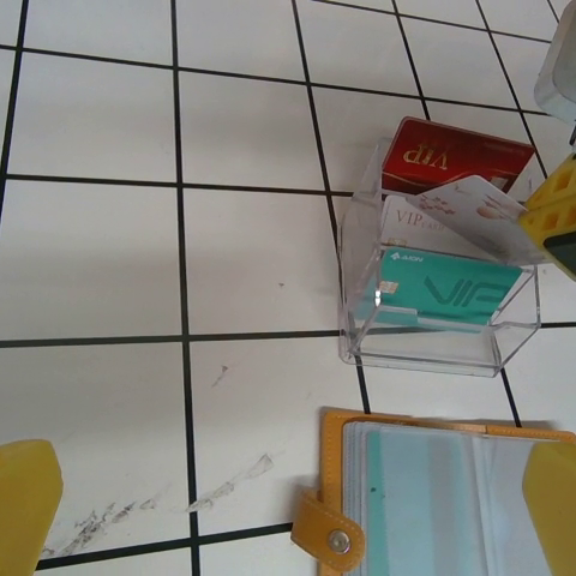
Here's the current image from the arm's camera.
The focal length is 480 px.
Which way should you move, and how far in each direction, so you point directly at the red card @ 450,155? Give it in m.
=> 0.095 to the right, 0.020 up
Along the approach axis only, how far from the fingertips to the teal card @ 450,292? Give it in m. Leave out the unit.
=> 0.178
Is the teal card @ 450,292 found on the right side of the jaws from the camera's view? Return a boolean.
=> true
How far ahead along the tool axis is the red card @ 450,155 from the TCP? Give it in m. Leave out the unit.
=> 0.217
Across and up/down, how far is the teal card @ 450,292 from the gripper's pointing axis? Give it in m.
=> 0.093 to the right, 0.051 down
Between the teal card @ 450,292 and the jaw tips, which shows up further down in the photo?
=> the jaw tips
